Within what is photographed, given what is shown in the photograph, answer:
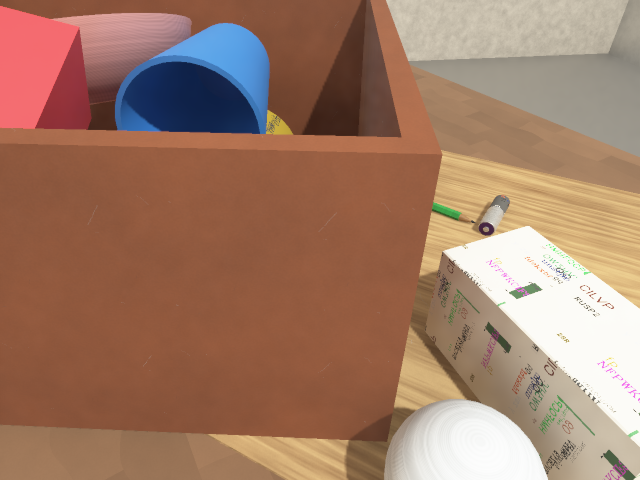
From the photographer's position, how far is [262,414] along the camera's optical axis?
0.229 m

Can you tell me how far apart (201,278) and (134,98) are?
0.457 feet

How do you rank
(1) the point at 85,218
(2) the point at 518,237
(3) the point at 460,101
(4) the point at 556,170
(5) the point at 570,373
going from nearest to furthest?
1. (1) the point at 85,218
2. (5) the point at 570,373
3. (2) the point at 518,237
4. (4) the point at 556,170
5. (3) the point at 460,101

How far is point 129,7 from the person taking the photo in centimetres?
38.0

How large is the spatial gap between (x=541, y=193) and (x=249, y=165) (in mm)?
381

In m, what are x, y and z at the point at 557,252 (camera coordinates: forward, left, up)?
(0.256, -0.135, -0.007)

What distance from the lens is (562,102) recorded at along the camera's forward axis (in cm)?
297.3

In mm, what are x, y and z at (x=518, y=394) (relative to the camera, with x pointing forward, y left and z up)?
(225, -100, -77)

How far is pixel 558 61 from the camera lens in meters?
3.679

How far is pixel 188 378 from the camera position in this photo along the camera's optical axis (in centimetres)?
21.2

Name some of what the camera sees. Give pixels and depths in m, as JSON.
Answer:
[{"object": "battery", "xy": [494, 215], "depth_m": 0.383}]

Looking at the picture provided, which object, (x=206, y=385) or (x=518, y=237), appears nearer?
(x=206, y=385)

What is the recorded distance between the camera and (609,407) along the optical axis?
0.589 feet

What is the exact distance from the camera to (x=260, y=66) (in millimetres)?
287

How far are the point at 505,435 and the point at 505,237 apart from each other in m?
0.125

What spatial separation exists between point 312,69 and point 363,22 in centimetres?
5.9

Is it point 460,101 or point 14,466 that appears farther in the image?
point 460,101

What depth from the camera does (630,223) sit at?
39.9cm
